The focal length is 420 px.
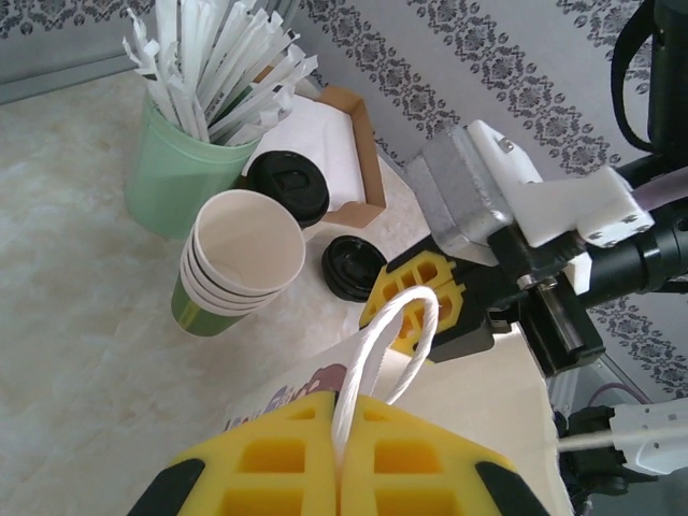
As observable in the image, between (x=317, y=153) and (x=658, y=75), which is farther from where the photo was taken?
(x=317, y=153)

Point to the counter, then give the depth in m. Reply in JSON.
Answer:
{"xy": [65, 270], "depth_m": 0.393}

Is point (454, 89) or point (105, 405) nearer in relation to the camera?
point (105, 405)

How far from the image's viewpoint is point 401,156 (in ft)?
2.608

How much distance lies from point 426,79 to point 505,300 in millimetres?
610

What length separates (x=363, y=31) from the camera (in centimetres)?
70.6

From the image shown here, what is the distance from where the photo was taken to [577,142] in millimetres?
623

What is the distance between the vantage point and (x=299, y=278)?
1.715ft

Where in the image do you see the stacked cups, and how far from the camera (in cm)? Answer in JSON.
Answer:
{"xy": [238, 263], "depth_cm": 41.2}

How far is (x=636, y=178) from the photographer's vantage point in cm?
18.6

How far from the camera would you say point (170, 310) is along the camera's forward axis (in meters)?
0.426

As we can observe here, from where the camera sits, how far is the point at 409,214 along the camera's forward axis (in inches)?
27.04

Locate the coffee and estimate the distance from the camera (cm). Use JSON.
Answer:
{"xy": [285, 186], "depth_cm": 41.7}

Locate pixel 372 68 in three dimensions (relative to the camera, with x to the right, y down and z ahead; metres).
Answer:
(0.062, -0.336, 0.732)

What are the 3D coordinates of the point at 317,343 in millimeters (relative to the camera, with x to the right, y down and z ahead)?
(-22, 95, 493)

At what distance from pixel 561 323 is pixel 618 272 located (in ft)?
0.123

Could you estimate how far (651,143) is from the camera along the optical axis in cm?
17.2

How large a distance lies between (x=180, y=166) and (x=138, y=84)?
0.249 m

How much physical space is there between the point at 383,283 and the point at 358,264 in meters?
0.326

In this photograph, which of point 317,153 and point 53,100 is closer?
point 53,100
